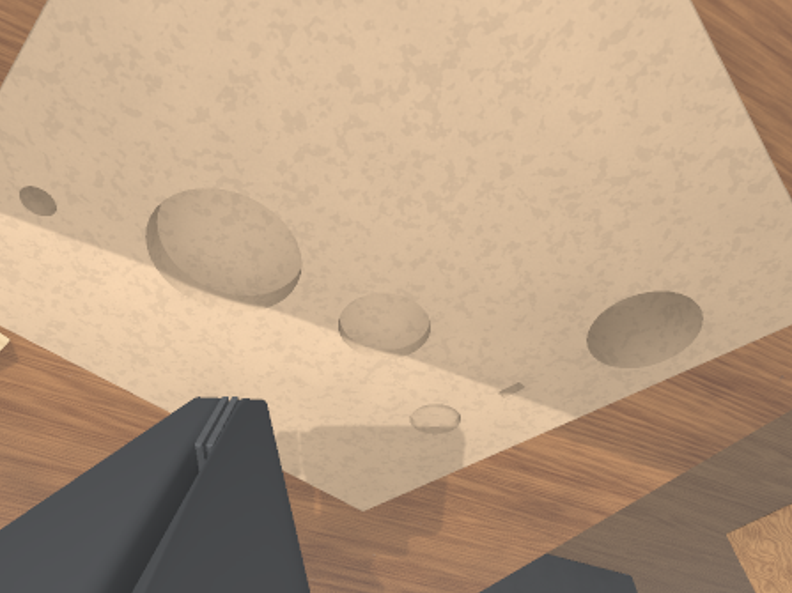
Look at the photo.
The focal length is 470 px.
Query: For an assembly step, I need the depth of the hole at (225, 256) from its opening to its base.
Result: 0.3 inches
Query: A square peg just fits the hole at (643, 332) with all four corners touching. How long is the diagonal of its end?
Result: 1.4 inches
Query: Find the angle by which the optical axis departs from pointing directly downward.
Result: 42°
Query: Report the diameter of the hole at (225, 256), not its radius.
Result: 1.8 inches
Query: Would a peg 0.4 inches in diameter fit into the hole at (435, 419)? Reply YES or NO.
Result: YES
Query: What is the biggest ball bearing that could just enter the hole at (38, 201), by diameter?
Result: 0.4 inches
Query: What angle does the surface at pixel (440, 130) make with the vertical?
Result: 90°
